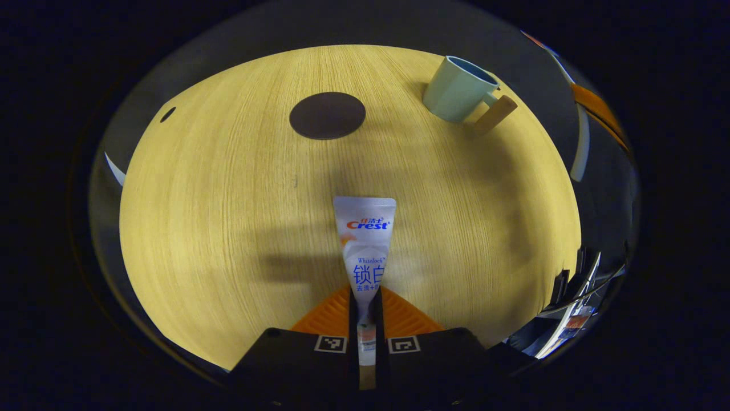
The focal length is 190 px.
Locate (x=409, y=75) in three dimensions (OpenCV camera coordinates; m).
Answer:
(0.070, -0.236, 0.207)

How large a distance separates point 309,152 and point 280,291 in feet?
0.51

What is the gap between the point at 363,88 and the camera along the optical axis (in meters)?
0.19

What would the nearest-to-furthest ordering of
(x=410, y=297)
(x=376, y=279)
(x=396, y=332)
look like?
(x=396, y=332)
(x=376, y=279)
(x=410, y=297)

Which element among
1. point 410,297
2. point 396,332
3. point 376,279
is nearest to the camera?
point 396,332

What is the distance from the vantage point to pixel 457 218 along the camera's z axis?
17.4 centimetres

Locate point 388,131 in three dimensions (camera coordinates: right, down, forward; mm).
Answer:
(26, -97, 183)

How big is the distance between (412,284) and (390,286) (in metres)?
0.02

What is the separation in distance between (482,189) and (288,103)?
0.26 m

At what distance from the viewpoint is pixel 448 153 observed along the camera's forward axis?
18.5cm

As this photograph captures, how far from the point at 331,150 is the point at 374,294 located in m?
0.15

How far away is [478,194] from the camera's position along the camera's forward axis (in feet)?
0.59

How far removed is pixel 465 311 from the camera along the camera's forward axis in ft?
0.50

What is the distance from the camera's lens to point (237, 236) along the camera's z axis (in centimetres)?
14.5

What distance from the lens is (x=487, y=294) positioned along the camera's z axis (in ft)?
0.52

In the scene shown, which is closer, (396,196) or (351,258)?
(351,258)

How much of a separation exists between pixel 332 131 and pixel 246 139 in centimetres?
10.4

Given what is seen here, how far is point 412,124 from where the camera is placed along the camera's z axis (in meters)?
0.19

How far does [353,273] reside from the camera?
112 millimetres

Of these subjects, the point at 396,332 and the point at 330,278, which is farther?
the point at 330,278

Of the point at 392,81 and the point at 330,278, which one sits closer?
the point at 330,278

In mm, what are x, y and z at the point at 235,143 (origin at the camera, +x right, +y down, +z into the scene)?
(-151, -86, 161)

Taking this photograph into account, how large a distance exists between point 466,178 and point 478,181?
0.02m
